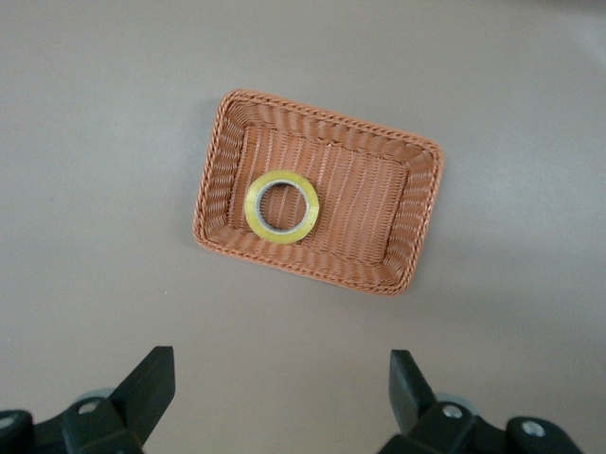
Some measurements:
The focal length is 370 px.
* **camera range to the point at <554, 242> (cm):** 61.1
* **camera range to the point at <586, 39> (cm):** 57.7
* **camera range to the point at <465, 168> (cm):** 60.0
* **camera range to the point at <180, 327> (cm):** 63.5
* **camera range to the point at <84, 260> (cm):** 62.5
* **camera range to the point at <575, 61> (cm):** 58.1
* **3D dist the point at <84, 260> to the point at <586, 39> (cm):** 89.8
* **camera depth of the point at <103, 73> (cm):** 59.2
